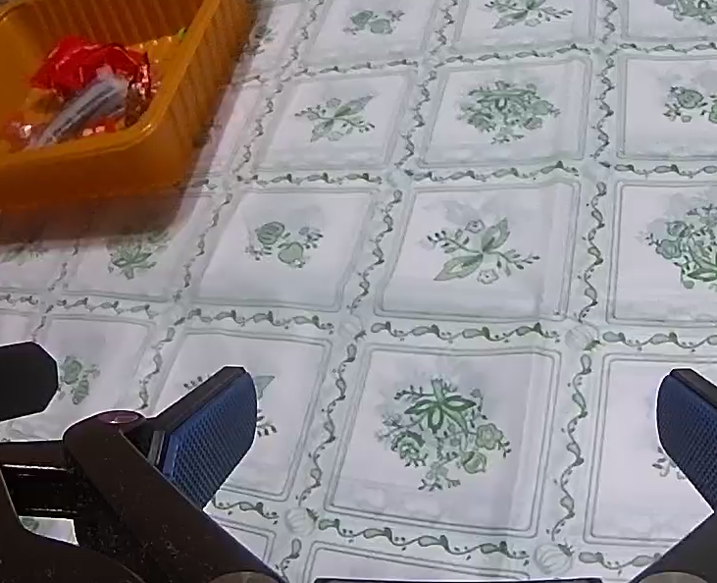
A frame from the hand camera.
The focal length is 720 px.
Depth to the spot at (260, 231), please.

14.8 inches.

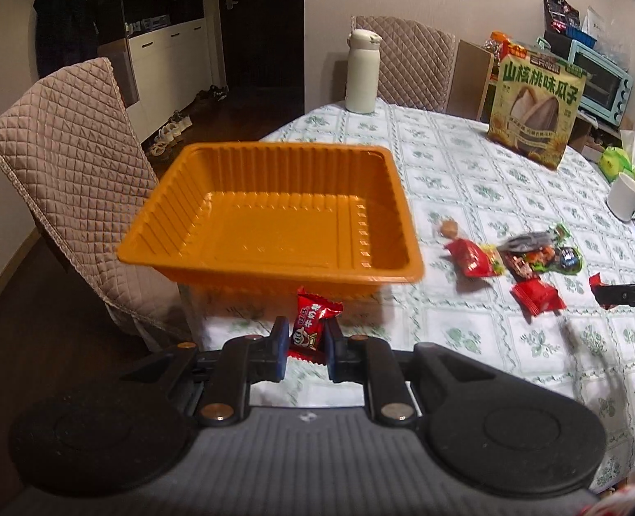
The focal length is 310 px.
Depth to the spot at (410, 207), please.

15.5 inches.

